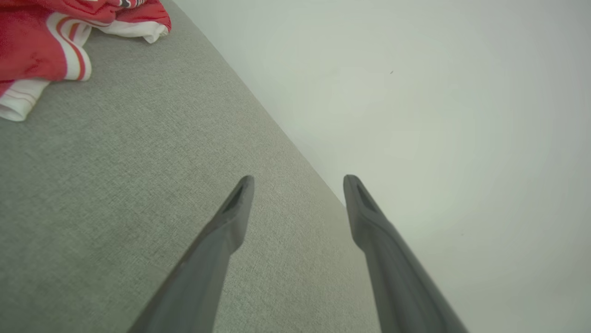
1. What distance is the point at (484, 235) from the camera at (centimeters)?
68.5 centimeters
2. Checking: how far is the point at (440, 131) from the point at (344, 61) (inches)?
11.8 inches
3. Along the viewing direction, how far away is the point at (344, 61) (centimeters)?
50.7 centimeters
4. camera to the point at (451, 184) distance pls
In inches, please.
24.4 inches
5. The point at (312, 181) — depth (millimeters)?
417 millimeters
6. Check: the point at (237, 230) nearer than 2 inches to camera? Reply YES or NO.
NO
